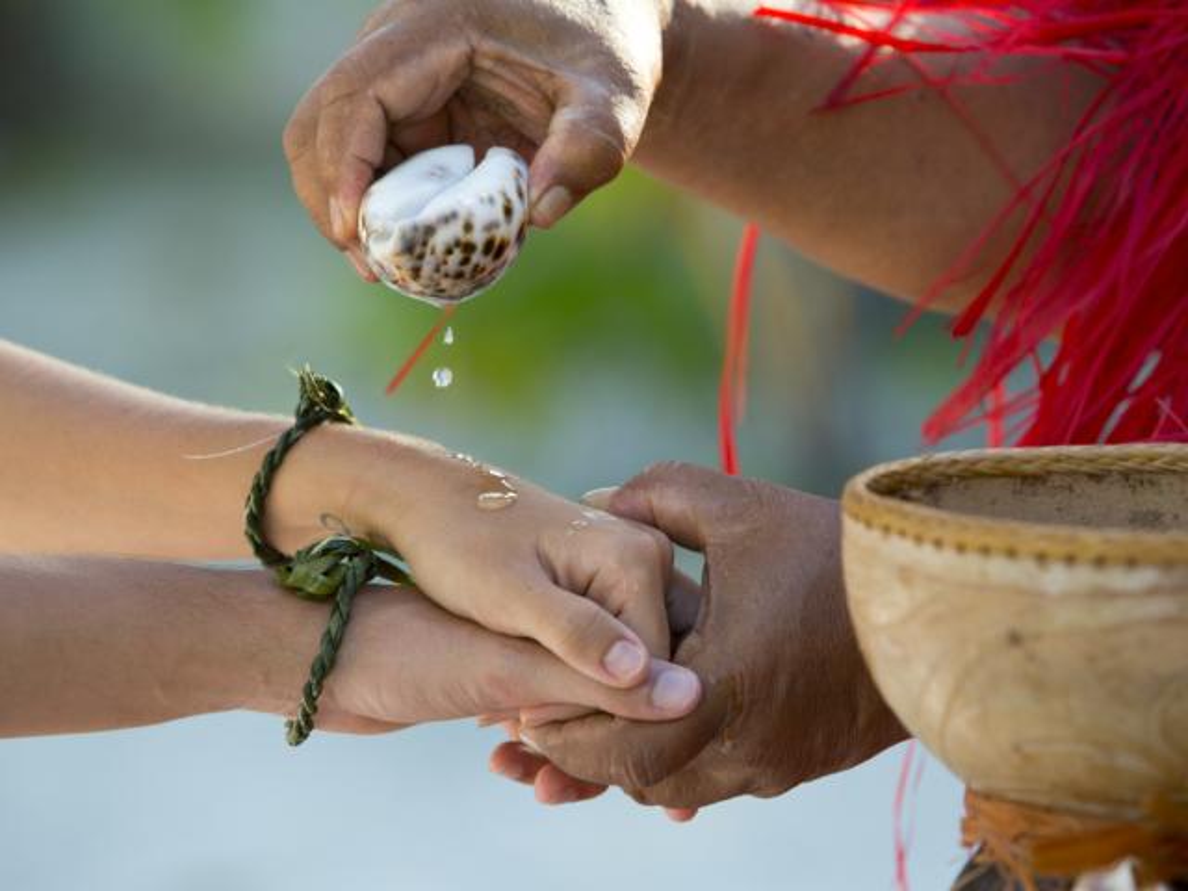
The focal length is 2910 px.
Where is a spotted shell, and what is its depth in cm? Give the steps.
Location: (446, 223)
Edge pixels: (370, 264), (526, 177)
Size in pixels = sqrt((526 - 370)^2 + (264 - 177)^2) = 179 px
Physical size ≈ 6.3 cm
Depth = focal length * physical size / size in pixels = 2910 * 6.3 / 179 = 102.4 cm
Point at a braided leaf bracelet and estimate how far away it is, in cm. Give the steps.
Location: (322, 557)
Edge pixels: (307, 368), (310, 732)
Size in pixels = sqrt((310 - 307)^2 + (732 - 368)^2) = 364 px
Physical size ≈ 13.7 cm
Depth = focal length * physical size / size in pixels = 2910 * 13.7 / 364 = 109.5 cm
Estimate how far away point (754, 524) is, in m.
1.067
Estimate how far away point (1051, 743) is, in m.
0.795
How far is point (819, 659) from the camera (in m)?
1.046
